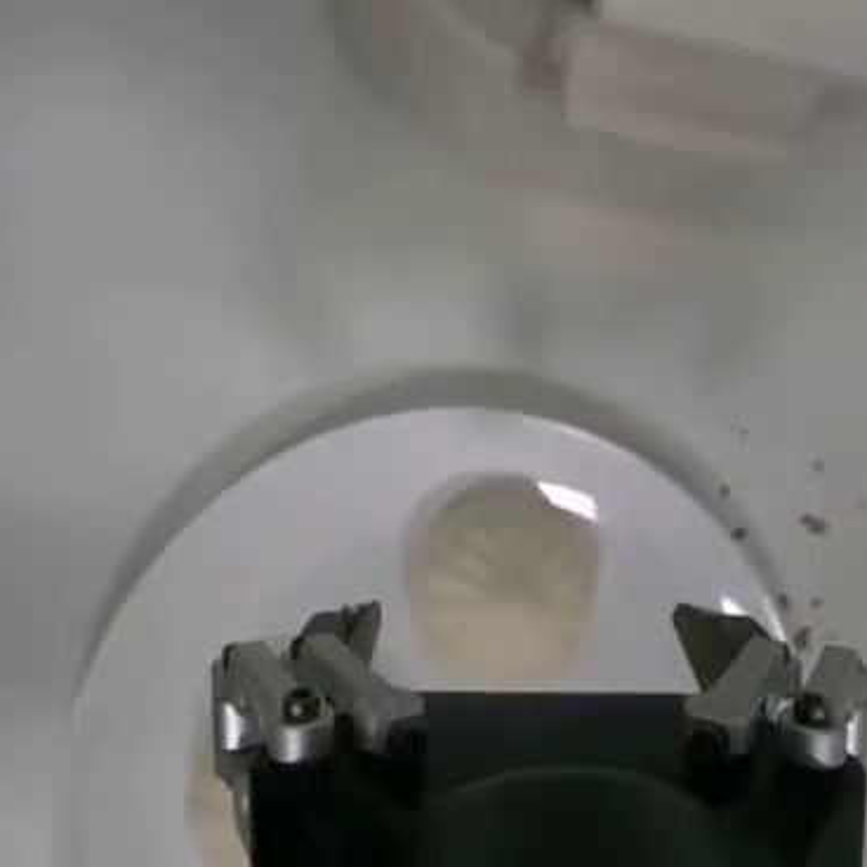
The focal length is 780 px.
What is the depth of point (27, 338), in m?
0.330
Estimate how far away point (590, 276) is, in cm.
38.4
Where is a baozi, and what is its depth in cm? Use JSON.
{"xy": [503, 564], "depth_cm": 34.8}
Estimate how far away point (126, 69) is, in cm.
35.2
